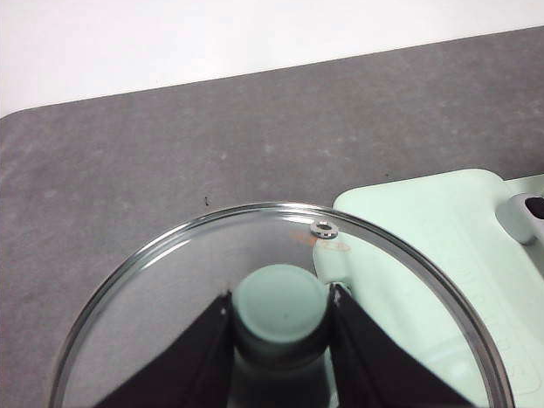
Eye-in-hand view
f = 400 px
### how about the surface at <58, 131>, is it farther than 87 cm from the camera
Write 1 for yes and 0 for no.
0

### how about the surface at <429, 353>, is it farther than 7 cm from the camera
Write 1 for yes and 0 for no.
1

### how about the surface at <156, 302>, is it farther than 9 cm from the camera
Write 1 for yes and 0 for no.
1

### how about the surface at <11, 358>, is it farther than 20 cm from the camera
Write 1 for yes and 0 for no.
1

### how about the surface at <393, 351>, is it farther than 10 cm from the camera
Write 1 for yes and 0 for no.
0

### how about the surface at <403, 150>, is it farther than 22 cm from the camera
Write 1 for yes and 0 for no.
1

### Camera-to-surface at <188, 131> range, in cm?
Approximately 60.0 cm.

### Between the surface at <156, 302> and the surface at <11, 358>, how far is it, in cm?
Roughly 32.8 cm.

